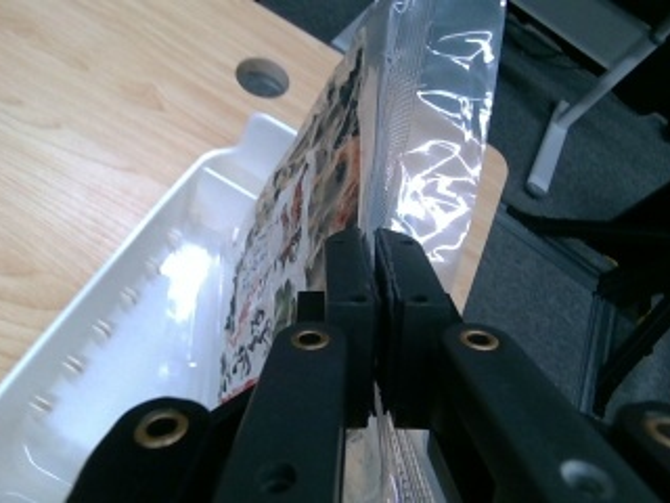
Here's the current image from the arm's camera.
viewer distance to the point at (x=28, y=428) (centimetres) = 24
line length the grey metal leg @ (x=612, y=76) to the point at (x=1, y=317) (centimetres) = 160
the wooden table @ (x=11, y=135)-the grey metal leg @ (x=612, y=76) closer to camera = wooden table
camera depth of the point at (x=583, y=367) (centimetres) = 115
